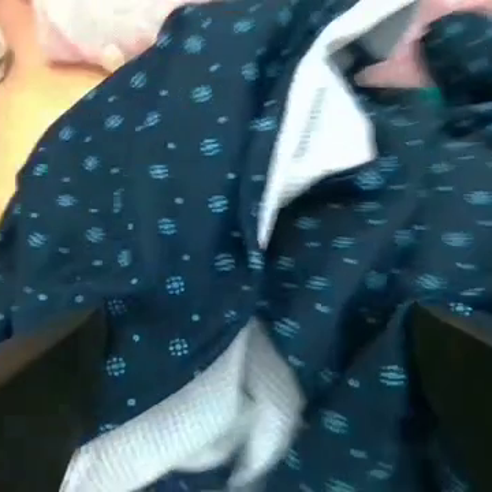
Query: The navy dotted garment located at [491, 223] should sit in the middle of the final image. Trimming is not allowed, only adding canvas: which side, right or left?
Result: right
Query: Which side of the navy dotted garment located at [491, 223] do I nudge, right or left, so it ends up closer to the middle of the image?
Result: right
